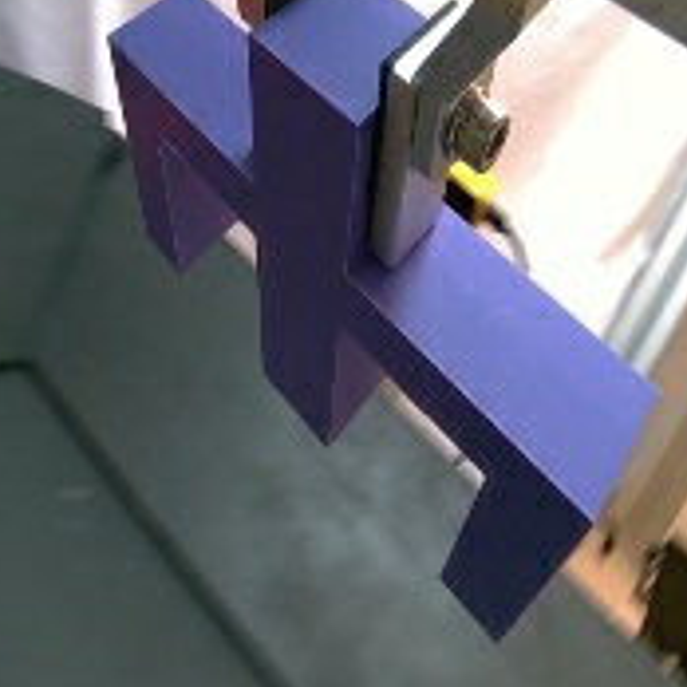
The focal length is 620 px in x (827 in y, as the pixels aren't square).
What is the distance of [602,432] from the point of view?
0.130 m

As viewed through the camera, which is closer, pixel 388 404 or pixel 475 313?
pixel 475 313

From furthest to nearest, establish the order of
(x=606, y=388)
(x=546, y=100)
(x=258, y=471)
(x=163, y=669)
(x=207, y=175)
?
(x=546, y=100) → (x=258, y=471) → (x=163, y=669) → (x=207, y=175) → (x=606, y=388)

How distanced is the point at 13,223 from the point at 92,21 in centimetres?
25.8

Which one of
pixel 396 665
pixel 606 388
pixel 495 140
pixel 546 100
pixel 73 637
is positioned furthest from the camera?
pixel 546 100

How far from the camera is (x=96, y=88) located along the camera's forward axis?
68.8cm

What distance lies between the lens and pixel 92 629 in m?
0.395

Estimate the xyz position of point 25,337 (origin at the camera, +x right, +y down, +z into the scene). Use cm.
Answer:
(-28.5, -0.4, 53.7)

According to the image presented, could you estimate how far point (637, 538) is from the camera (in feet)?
12.381

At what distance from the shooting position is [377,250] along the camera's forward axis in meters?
0.140

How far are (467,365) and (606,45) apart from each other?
497mm

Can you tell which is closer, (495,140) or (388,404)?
(495,140)

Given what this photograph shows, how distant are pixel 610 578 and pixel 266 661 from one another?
10.282ft

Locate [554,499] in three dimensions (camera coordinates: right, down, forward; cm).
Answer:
(4.1, 2.3, 12.6)

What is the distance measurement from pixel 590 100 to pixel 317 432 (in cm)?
45.6

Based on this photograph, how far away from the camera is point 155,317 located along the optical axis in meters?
0.567

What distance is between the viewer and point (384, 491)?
0.526m

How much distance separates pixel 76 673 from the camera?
0.367 meters

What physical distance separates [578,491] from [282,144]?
0.080m

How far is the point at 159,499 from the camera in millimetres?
503

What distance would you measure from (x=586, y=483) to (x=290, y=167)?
0.255 feet

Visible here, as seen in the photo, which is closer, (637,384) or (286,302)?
(637,384)

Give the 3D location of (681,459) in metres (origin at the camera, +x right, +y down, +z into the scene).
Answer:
(1.939, 0.498, 3.704)
